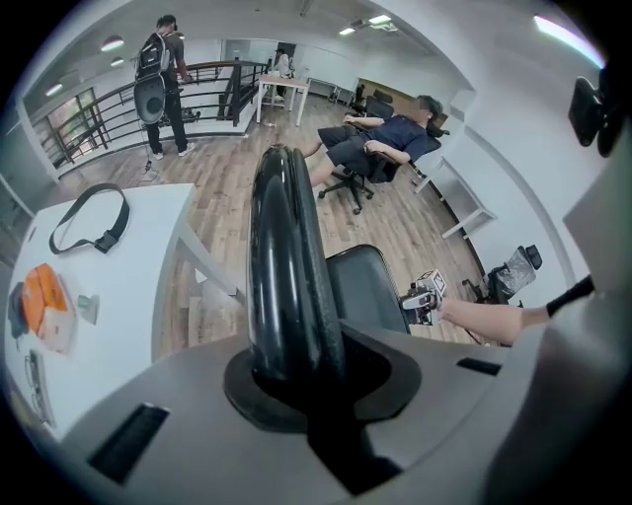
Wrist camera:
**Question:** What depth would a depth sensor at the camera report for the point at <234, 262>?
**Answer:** Approximately 3.0 feet.

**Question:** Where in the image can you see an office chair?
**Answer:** <351, 181>

